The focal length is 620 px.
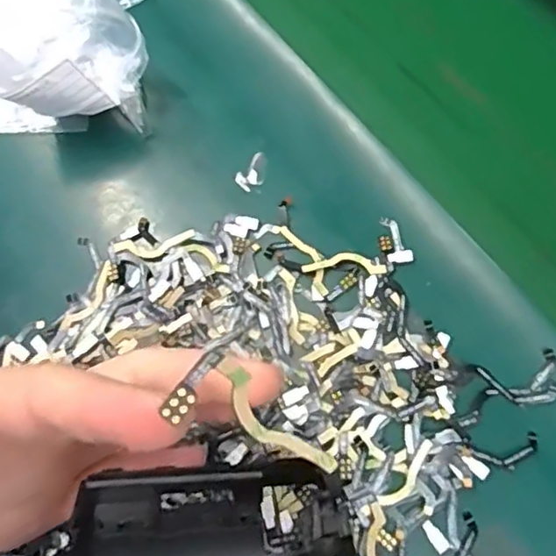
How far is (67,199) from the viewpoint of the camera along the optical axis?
1.017 ft

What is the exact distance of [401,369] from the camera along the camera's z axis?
10.70 inches

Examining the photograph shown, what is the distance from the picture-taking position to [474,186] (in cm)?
31.9

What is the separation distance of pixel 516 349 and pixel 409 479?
70mm

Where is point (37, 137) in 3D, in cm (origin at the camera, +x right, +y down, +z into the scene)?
(-12.5, -7.5, 31.9)

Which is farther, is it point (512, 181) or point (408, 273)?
point (512, 181)

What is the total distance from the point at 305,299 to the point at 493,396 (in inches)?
3.46

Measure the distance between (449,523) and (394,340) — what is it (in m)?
0.071

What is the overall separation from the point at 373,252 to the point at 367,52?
0.445 ft

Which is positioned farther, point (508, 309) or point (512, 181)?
point (512, 181)

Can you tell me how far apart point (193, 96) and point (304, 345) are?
0.141m

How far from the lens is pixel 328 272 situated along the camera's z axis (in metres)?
0.287

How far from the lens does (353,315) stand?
0.279m

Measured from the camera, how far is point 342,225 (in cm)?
29.3

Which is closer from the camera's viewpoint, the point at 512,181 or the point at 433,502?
the point at 433,502

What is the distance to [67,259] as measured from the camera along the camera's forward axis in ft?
0.991

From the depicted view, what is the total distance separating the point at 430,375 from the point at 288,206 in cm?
9.8

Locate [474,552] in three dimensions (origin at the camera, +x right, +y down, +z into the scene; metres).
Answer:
(0.075, 0.101, 0.257)

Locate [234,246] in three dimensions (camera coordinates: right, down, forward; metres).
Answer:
(-0.020, -0.017, 0.293)

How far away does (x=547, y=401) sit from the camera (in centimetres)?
26.6

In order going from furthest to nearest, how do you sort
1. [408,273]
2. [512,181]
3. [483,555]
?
[512,181] > [408,273] > [483,555]

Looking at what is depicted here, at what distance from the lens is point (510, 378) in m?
0.269

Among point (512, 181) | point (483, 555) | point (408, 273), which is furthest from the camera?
point (512, 181)
